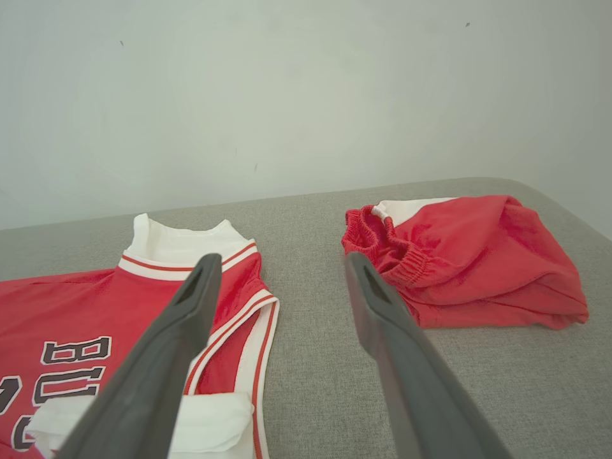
Can you tell how far the spot at (609, 248) is from the camera? Reply in plain English. 0.335 m, roughly.
Work out how far the spot at (200, 230) is from the spot at (294, 190). Reply in plain English. Around 0.282 m.
how much behind the spot at (404, 406) is the spot at (294, 190)
Reply in plain English. Around 0.575 m deeper.
I'd like the distance from the camera to the spot at (190, 121). Reply in plain English. I'd say 0.560 m.
Report the depth value at the spot at (285, 28). Reply in plain English. Somewhere near 0.488 m.
Find which of the spot at (540, 185) and the spot at (200, 230) lies farther from the camera. Reply in plain English. the spot at (540, 185)
